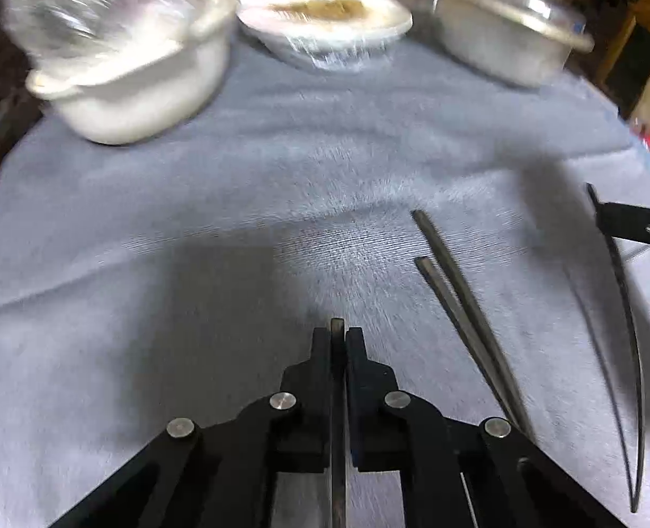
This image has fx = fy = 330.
Operator: Straight-line distance, the white tub at 131,65 to the shallow white bowl at 327,23?
A) 4.3 in
B) 42.7 in
C) 19.9 in
D) 9.3 in
Robot: D
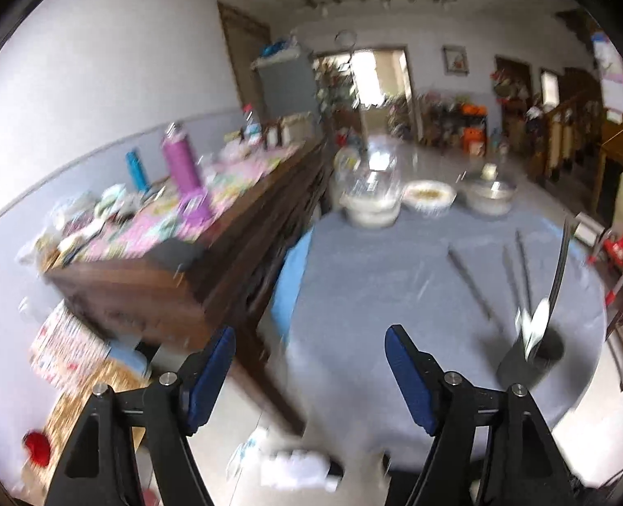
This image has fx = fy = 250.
Operator: Straight-line distance, point 337,97 to the cluttered dark wooden sideboard at 178,244?
A) 185.8 in
B) 22.4 in
C) 91.7 in
D) 45.3 in
Robot: A
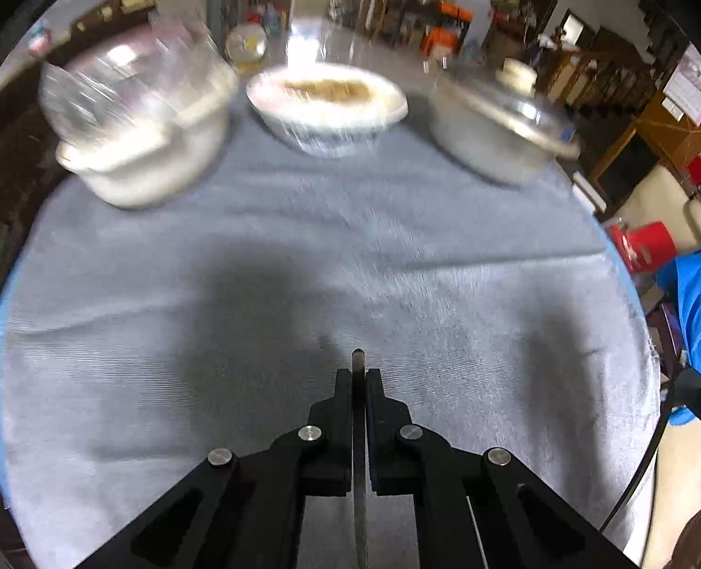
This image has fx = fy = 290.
Operator: Straight-line distance, point 554,284 to the grey tablecloth at 308,273?
A) 9.9 in
B) 6.3 in
Robot: A
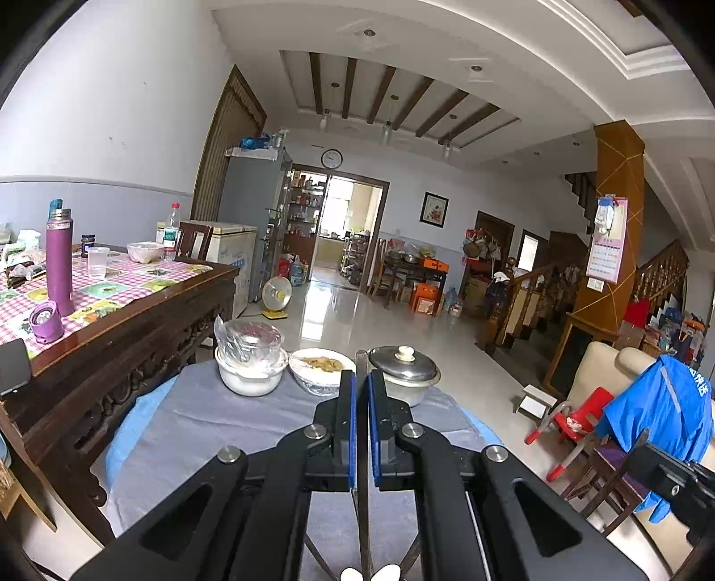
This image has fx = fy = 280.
Operator: Straight-line distance, point 294,216 to point 427,157?
A) 103.9 in
B) 56.4 in
Robot: A
